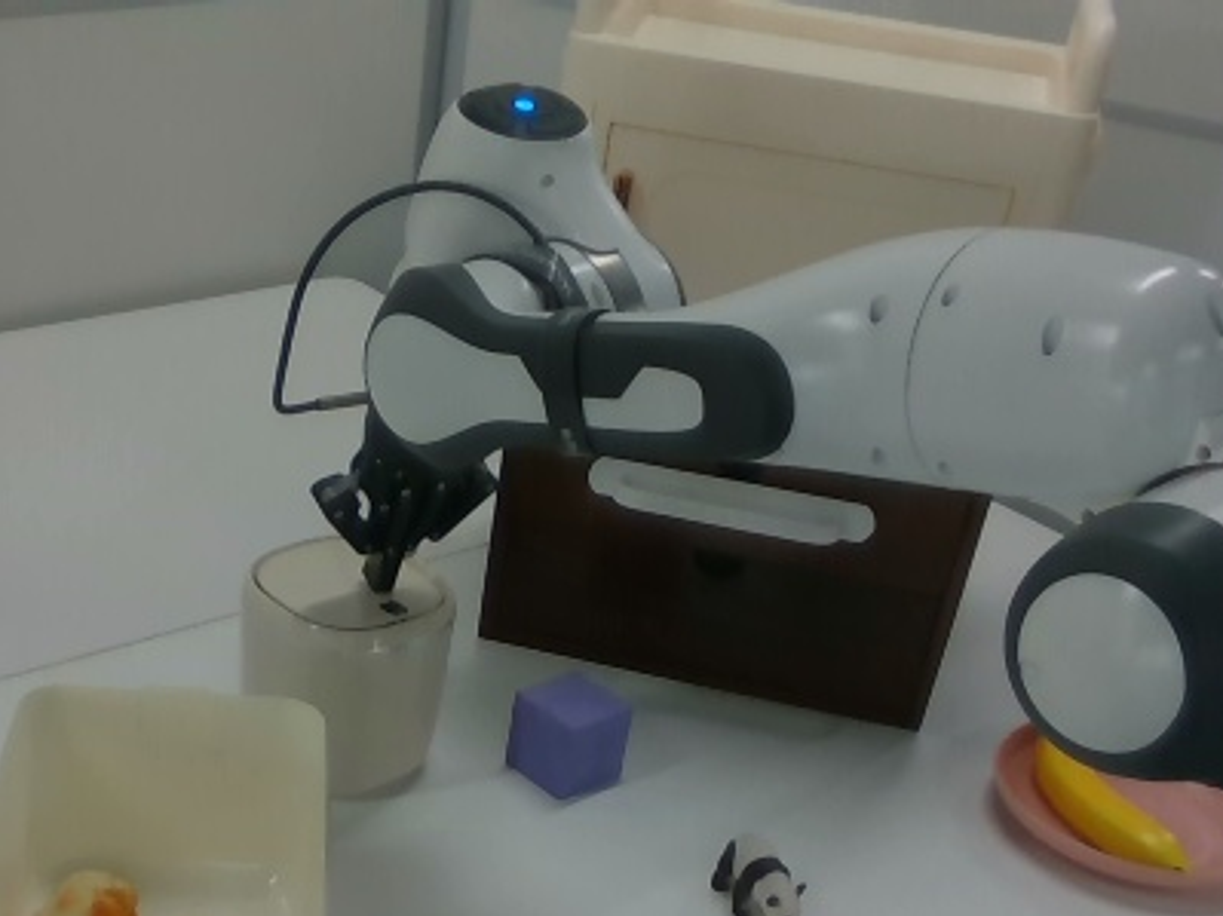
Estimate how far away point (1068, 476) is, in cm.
73.8
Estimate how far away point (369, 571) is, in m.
1.226
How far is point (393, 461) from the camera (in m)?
1.125
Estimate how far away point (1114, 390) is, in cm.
70.4
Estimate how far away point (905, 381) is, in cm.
76.7
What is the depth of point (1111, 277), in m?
0.714
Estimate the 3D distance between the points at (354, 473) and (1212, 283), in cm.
55.6
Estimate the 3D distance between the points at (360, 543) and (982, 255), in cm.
50.9
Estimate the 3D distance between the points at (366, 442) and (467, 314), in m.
0.247
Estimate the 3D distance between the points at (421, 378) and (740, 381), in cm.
17.9
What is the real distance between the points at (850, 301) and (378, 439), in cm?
39.6
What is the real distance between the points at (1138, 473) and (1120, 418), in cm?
2.7
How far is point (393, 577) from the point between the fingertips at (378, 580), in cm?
1.7
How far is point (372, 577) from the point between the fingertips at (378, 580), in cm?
1.7
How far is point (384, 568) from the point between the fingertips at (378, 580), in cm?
2.7
